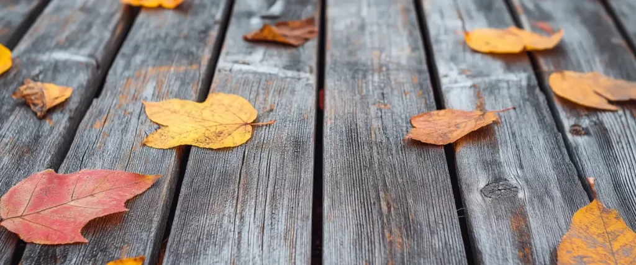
Input: Camera-to-orange-brown leaf seen at (448,125) range? Write numbers in words.
Output: Fifty-one centimetres.
Input: From where this photo was taken, how far away is point (484,127)? Write numbers in words.
Output: Fifty-two centimetres.
Input: Find the distance between point (115,20) and the camera. Write numbers in words.
Output: Sixty-four centimetres.
Input: How far away does point (61,45) sit from the point where this was shot? Write numbers in words.
Output: Fifty-nine centimetres.
Input: Distance of point (620,149) from camera < 100 centimetres? Yes or no?
Output: Yes.
